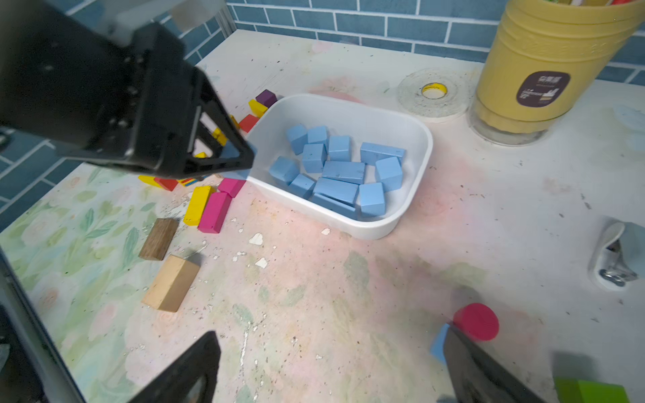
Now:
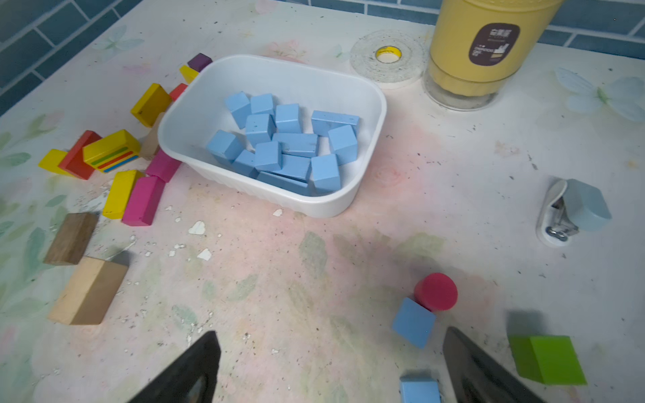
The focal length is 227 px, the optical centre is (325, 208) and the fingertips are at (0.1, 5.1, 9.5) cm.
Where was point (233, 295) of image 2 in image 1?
[284, 301]
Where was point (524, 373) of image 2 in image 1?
out of view
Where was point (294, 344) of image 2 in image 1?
[336, 353]
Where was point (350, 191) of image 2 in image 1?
[396, 218]
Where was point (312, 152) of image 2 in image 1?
[359, 179]
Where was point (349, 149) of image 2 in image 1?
[395, 179]
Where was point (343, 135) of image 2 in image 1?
[390, 166]
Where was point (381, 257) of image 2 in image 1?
[421, 282]
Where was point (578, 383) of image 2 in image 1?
out of view
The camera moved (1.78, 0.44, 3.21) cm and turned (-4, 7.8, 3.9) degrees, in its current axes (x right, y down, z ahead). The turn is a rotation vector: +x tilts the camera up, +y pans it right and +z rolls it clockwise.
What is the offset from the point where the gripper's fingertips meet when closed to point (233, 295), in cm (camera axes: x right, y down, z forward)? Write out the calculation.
Same point in image 1: (284, 301)
Lens distortion: small
Corrected for the turn = (284, 301) rotated by (4, -7.8, -3.9) degrees = (259, 289)
Shift in x = 259 − 233 = 26 px
Pixels from centre = 259 − 325 = -66 px
Depth = (focal length × move right − pixels from centre × move ahead) ÷ shift = (227 × 1.78 − (-66) × 3.21) ÷ 26 = (404.06 − (-211.86)) ÷ 26 = 615.92 ÷ 26 = 23.7 cm
Right of the camera ≈ -9.6 cm
Down from the camera ≈ 8.5 cm
From the fingertips = (right, down, depth) − fingertips = (-9.6, 8.5, 23.7) − (0.1, 5.1, 9.5) = (-9.7, 3.4, 14.2) cm
If I closed now, would that point be between the fingertips? no
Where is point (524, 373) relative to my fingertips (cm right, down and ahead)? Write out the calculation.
Same point in image 1: out of view, so can't triangulate
Depth by eye ≈ 18.7 cm
Right of the camera ≈ 16.4 cm
Down from the camera ≈ 12.7 cm
From the fingertips = (right, down, depth) − fingertips = (16.4, 12.7, 18.7) − (0.1, 5.1, 9.5) = (16.3, 7.6, 9.2) cm
If I closed now, would that point be between the fingertips? no
